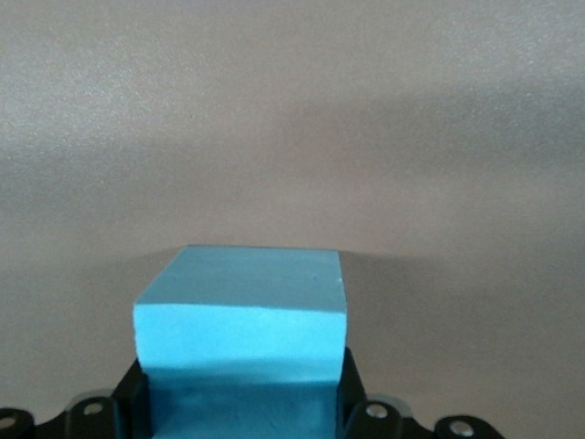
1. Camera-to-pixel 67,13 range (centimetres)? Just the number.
16.2
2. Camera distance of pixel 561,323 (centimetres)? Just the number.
18.1
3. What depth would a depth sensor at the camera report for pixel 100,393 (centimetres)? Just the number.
19.6
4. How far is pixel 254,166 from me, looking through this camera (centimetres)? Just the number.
17.2
